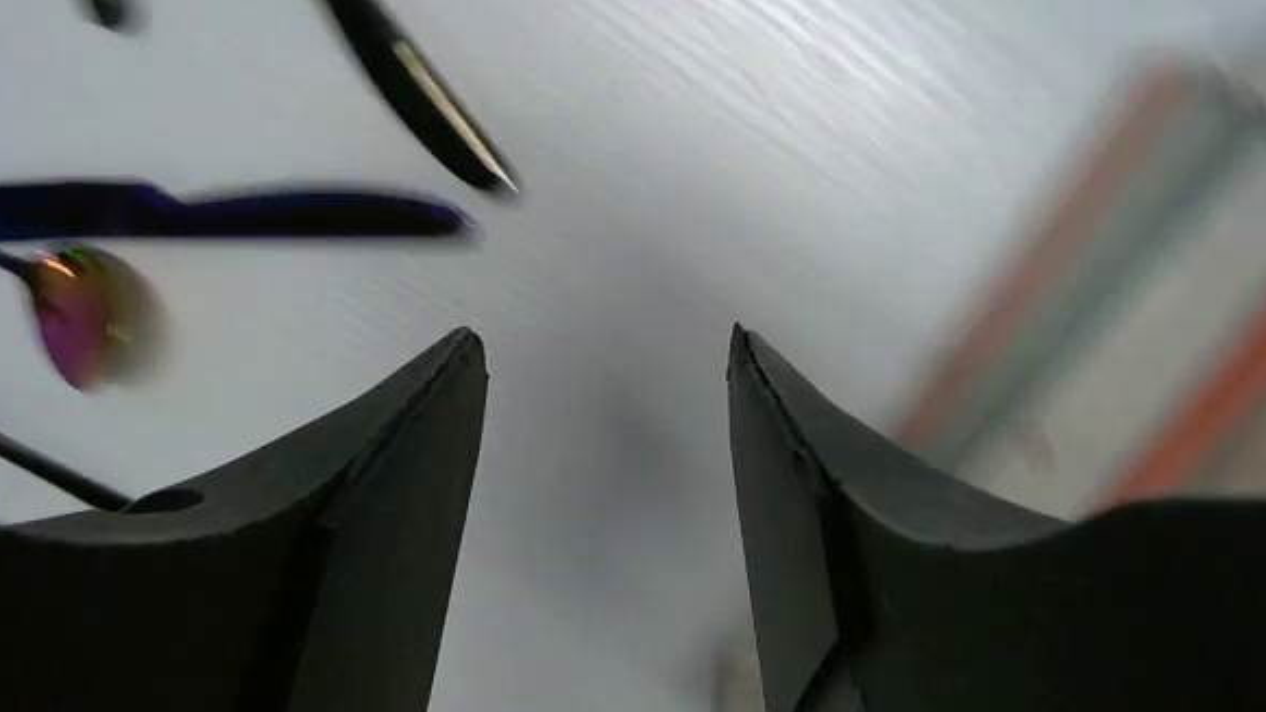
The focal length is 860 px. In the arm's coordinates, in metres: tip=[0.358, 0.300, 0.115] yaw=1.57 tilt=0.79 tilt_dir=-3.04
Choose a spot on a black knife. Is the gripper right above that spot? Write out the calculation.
Black knife: pixel (391, 57)
Going straight down, the gripper lands at: (657, 276)
Error right in the picture ~ -0.077 m
Error up in the picture ~ 0.062 m
Picture right, in the arm's axes = (cos(yaw), sin(yaw)) = (cos(1.57), sin(1.57)) = (0.001, 1.000)
Picture up, in the arm's axes = (-sin(yaw), cos(yaw)) = (-1.000, 0.001)
Move = error right * picture right + error up * picture up = -0.077 * (0.001, 1.000) + 0.062 * (-1.000, 0.001) = (-0.062, -0.077) m
Target = tip + move = (0.358, 0.300) + (-0.062, -0.077) = (0.296, 0.223) m
Distance to move = sqrt((-0.062)**2 + (-0.077)**2) = 0.099 m
Lined up (within 0.02 m)? 0.099 >= 0.02, so no
